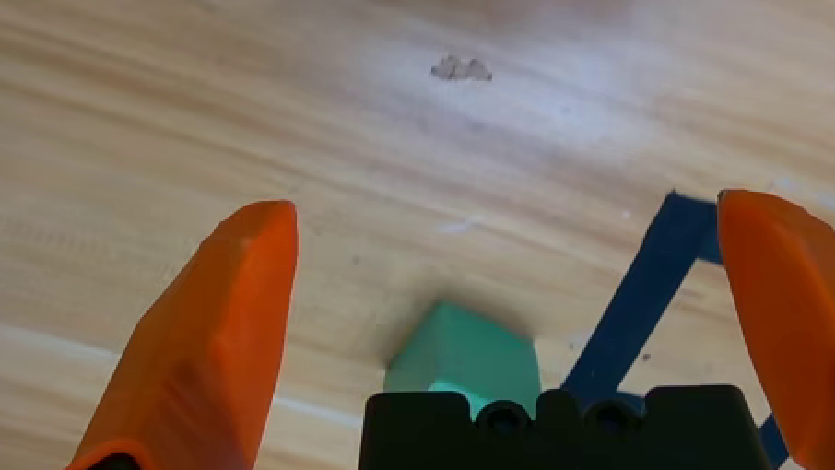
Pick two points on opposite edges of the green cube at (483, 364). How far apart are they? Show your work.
True size ≈ 4.9 cm
Endpoints: (405, 342), (540, 381)
Apparent size = sqrt((540 - 405)^2 + (381 - 342)^2) = 141 px
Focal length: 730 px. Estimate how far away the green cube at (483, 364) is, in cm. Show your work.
Depth = focal length * true size / apparent size = 730 * 4.9 / 141 = 25.4 cm
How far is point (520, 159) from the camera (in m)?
0.228
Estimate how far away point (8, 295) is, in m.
0.253
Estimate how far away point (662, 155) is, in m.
0.227
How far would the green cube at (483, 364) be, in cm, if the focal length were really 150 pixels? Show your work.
Depth = focal length * true size / apparent size = 150 * 4.9 / 141 = 5.2 cm
